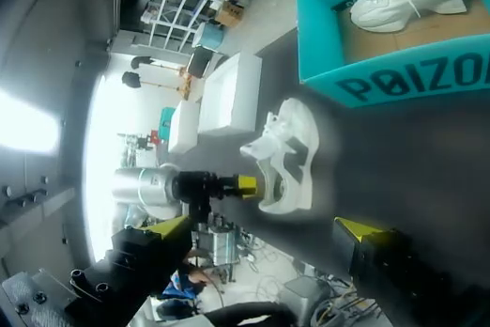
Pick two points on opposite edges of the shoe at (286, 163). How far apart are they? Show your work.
Real size: about 25.3 cm
Edges: (270, 113), (301, 209)
Size in the image = sqrt((301 - 270)^2 + (209 - 113)^2) = 101 px
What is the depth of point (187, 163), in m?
1.44
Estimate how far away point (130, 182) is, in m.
0.40
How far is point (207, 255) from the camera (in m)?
2.12
